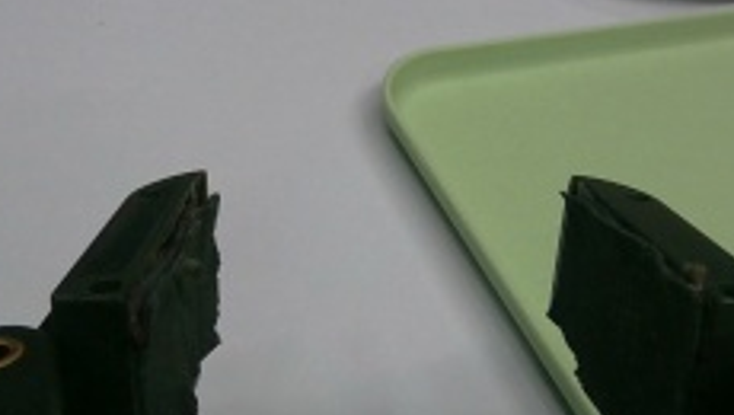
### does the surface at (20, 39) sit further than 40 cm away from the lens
no

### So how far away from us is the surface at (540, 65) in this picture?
about 30.5 cm

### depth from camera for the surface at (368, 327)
about 20.2 cm

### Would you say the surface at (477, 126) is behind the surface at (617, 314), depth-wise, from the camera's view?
yes

